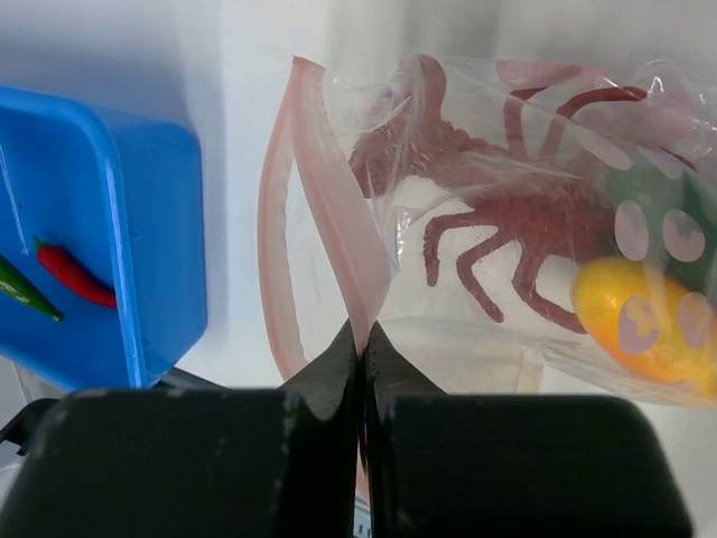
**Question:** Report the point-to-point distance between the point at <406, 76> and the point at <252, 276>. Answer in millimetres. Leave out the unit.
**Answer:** 258

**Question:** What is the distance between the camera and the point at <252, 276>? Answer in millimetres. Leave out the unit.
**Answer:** 467

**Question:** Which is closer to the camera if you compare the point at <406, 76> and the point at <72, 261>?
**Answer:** point at <406, 76>

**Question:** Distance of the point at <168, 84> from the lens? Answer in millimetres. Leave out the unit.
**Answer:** 413

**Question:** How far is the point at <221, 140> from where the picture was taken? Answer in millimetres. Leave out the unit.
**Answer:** 419

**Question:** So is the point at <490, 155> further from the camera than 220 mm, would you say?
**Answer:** yes

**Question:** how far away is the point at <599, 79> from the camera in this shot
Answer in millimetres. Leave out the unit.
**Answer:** 270

